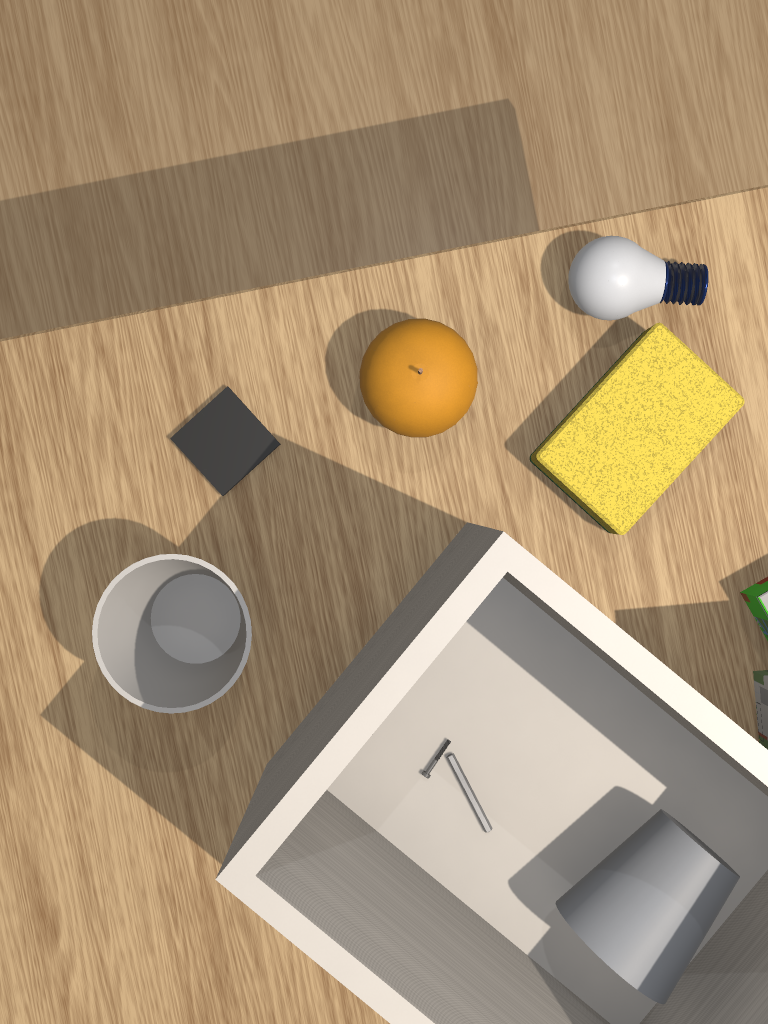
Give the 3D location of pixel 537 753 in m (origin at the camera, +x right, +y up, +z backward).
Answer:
(0.097, -0.153, -0.719)

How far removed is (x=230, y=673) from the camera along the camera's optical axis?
2.134 ft

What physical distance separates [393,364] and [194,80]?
1.123 m

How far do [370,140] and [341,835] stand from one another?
119.4cm

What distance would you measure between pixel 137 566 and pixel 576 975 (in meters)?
0.380

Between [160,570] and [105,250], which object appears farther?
[105,250]

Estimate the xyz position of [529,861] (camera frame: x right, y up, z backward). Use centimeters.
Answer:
(9.2, -22.2, -71.9)

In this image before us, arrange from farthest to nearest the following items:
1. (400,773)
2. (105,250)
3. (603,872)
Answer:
(105,250) → (400,773) → (603,872)

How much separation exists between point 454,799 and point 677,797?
14.1 centimetres

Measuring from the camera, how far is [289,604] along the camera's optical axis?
72.1 centimetres

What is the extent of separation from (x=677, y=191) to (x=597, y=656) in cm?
108.4

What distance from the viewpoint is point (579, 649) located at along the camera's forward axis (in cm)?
71.8

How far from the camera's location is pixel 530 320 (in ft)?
2.359

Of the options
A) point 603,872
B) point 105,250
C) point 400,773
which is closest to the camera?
point 603,872

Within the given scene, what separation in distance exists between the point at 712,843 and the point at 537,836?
111 millimetres

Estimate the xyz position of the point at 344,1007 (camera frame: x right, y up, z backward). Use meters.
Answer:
(-0.025, -0.316, -0.723)

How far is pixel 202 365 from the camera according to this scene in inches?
28.32

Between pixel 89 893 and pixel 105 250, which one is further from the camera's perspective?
pixel 105 250

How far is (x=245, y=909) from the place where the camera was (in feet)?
2.371

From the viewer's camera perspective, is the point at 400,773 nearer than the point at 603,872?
No

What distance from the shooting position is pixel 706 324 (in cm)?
71.9

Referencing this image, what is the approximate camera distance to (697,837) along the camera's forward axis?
70.4 centimetres

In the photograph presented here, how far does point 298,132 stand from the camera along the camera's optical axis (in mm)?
1610
